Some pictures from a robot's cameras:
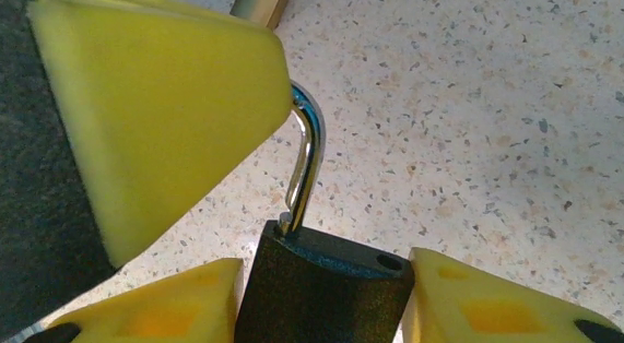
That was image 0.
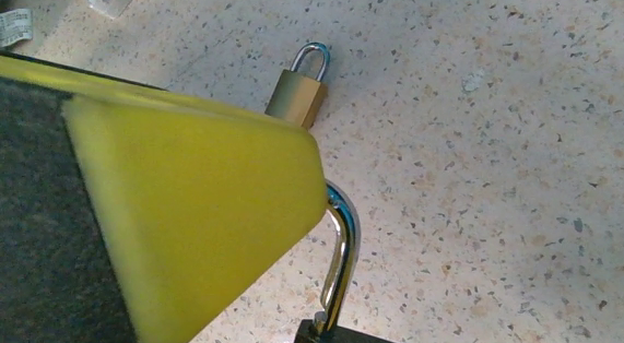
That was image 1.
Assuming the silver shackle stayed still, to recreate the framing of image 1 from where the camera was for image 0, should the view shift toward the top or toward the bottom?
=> toward the top
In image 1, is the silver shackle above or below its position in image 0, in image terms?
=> below
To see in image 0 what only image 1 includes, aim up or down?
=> up
